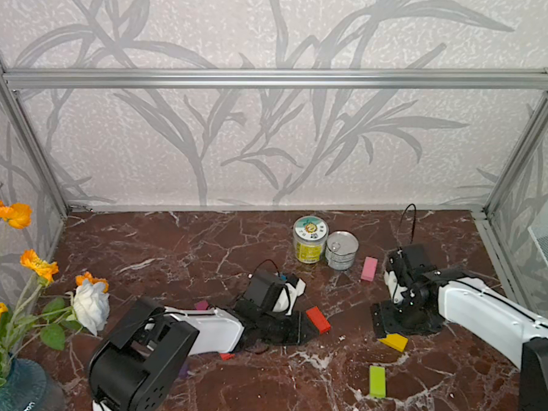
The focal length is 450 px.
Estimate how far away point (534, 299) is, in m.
1.099
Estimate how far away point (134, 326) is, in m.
0.563
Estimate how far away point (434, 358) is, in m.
0.957
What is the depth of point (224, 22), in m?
0.896
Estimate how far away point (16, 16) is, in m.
0.877
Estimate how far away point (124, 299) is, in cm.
105.5
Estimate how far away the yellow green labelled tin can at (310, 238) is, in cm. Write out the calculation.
Edge pixels: (310, 213), (310, 264)
Real span ≈ 12.6 cm
Span in the image = 264 - 213 = 51 px
Depth = focal length * real span / span in the image = 450 * 12.6 / 51 = 111.2 cm
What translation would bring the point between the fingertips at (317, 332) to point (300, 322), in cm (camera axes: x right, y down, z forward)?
-4.5, -3.6, -9.2
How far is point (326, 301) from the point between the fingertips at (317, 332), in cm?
11.1
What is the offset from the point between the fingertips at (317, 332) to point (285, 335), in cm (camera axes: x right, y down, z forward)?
-7.4, -1.2, -8.7
